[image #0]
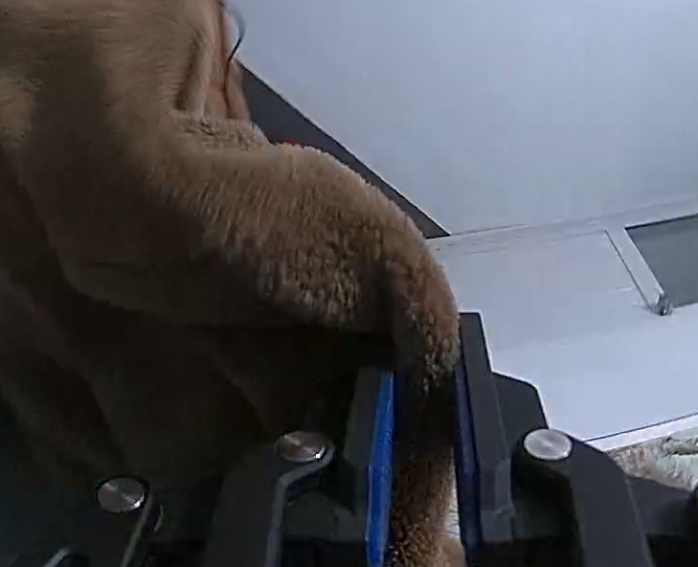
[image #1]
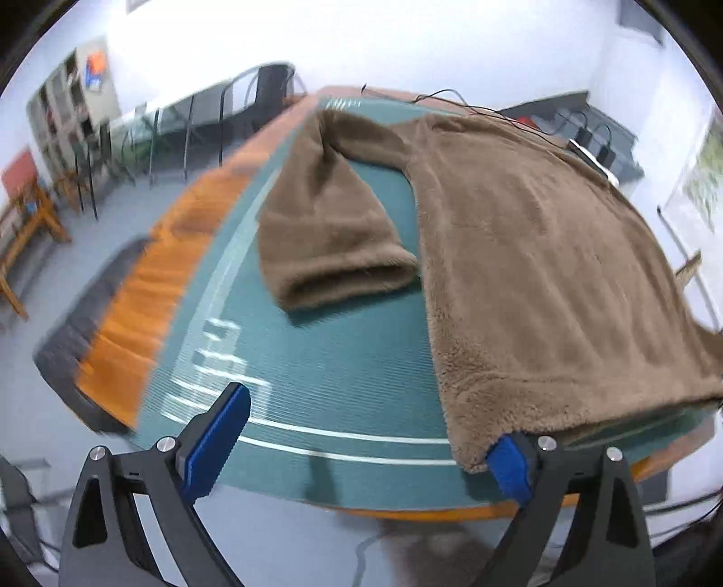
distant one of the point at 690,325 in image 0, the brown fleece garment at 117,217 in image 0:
The point at 690,325 in image 0
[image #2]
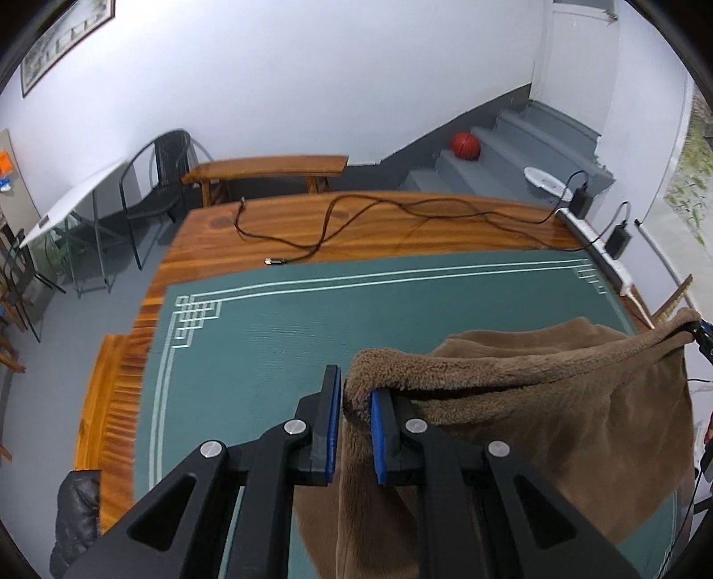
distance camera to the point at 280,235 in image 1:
23 cm
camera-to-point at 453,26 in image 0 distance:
198 cm
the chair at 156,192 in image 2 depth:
134 cm
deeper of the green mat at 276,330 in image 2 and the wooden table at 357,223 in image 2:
The wooden table
